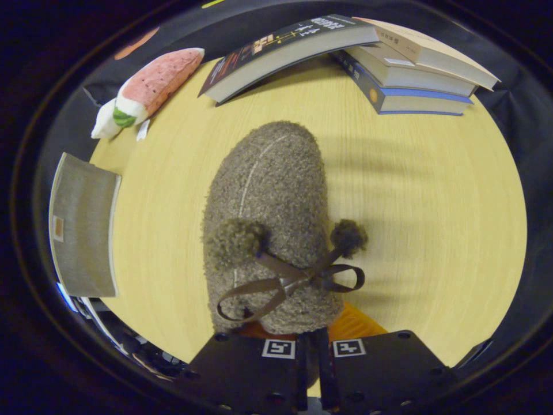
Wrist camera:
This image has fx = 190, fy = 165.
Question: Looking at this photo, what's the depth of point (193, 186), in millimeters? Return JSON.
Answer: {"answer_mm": 206}

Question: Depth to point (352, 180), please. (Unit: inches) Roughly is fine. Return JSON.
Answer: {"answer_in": 6}

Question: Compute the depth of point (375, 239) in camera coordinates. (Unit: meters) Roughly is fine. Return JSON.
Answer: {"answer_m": 0.14}

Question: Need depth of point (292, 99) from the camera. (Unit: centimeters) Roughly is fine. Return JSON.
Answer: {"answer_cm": 21}

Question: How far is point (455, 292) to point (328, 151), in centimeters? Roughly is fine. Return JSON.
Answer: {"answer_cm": 23}

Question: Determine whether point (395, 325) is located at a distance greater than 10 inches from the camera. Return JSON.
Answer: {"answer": false}

